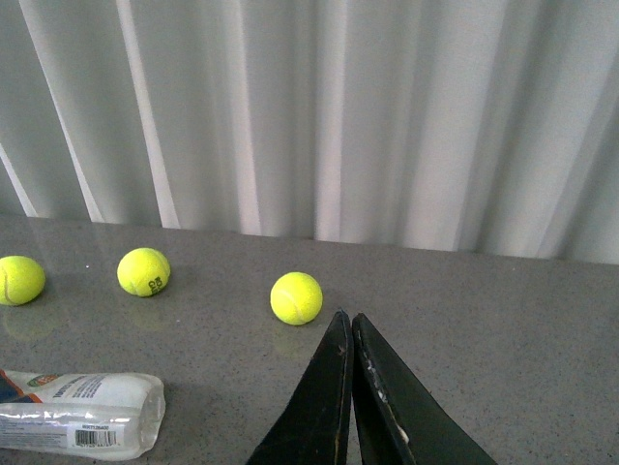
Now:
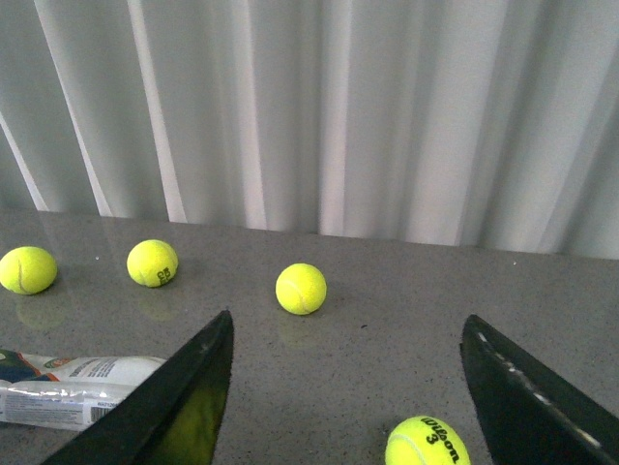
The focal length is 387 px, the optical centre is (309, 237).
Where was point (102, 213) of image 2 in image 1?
[92, 219]
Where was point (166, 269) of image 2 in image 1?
[158, 278]
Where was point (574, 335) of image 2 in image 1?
[576, 344]
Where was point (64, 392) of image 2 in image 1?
[47, 414]
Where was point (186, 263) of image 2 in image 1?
[178, 270]
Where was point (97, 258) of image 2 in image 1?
[87, 266]
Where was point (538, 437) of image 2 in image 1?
on the gripper
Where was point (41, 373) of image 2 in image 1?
[23, 393]
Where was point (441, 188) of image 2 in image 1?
[439, 192]
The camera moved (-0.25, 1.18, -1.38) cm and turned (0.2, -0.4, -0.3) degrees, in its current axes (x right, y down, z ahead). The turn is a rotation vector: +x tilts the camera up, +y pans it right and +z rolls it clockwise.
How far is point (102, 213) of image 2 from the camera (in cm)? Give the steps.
Match in image 1: (92, 219)
Lens distortion: small
With the camera's turn undone = (92, 219) rotated by (-0.2, 0.4, 0.3) degrees = (96, 219)
Disparity in x = 96 - 102 = -6 px, too small to triangulate
Estimated depth ≈ 76.8 cm
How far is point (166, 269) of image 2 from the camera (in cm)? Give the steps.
Match in image 1: (158, 278)
Lens distortion: small
With the camera's turn undone = (158, 278) rotated by (-0.2, 0.4, 0.3) degrees = (161, 278)
Disparity in y = 278 - 269 = 9 px, too small to triangulate
Estimated depth ≈ 55.9 cm
